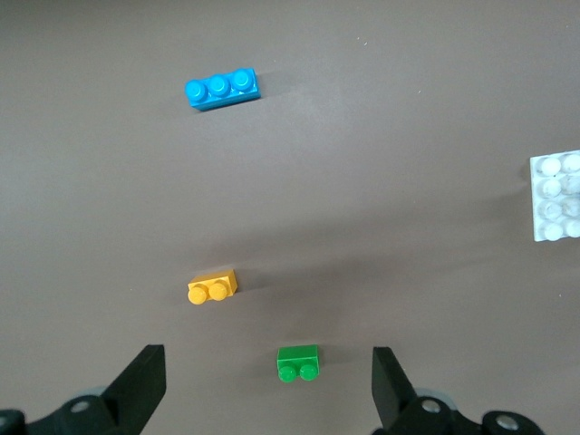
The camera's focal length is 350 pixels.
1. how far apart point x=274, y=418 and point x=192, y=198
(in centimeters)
About 39.3 cm
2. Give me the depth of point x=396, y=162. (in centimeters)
About 51.8 cm
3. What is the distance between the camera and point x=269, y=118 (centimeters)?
About 51.3 cm
